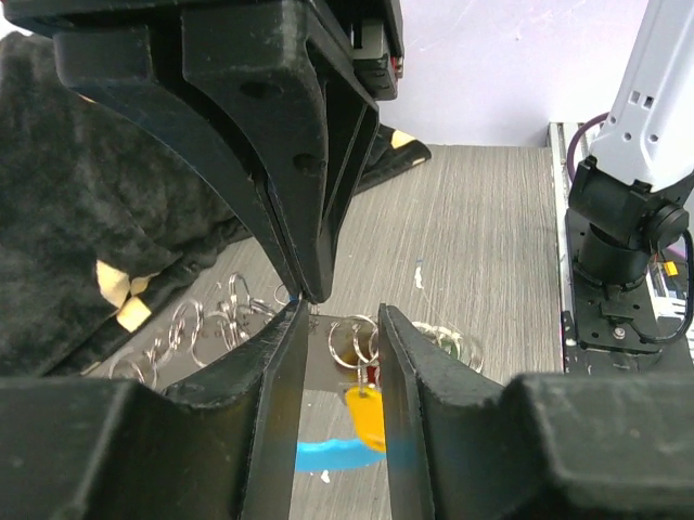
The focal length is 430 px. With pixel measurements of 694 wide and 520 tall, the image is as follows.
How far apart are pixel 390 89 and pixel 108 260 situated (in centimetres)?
40.6

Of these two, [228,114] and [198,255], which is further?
[198,255]

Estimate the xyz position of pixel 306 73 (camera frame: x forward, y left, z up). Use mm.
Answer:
(78, 8, 35)

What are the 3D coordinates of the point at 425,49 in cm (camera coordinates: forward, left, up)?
(63.8, -11.8, 32.1)

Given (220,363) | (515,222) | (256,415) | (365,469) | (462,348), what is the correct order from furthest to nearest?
(515,222) > (462,348) > (365,469) > (220,363) > (256,415)

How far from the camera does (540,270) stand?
477 mm

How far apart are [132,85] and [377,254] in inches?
18.10

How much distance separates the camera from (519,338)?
42.3cm

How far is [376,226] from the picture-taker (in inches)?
22.30

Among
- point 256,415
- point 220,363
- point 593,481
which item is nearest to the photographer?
point 593,481

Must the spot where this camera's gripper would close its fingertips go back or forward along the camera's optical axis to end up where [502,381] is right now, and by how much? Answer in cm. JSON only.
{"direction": "forward", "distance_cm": 24.6}

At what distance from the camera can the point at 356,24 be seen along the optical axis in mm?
115

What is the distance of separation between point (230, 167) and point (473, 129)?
0.677 metres

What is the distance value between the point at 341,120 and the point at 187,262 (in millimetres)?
447

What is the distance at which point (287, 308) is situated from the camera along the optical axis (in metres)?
0.138

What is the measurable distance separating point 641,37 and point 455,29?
37.0 centimetres

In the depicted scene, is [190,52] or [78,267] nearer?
[190,52]

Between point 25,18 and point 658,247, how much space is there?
42.9cm

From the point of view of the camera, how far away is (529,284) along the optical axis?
467 mm

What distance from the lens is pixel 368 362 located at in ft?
0.568

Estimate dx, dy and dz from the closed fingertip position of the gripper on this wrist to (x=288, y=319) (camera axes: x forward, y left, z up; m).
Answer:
(-0.026, 0.015, 0.000)

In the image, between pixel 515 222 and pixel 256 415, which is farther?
pixel 515 222

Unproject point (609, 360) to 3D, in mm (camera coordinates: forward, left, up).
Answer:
(391, -244, -91)

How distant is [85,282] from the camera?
0.441m

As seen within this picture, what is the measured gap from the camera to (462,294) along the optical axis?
471 millimetres

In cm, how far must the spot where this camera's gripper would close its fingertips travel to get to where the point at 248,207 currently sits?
4.8

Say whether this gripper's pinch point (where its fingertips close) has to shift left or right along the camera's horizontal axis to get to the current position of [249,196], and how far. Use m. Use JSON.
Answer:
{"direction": "left", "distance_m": 0.027}
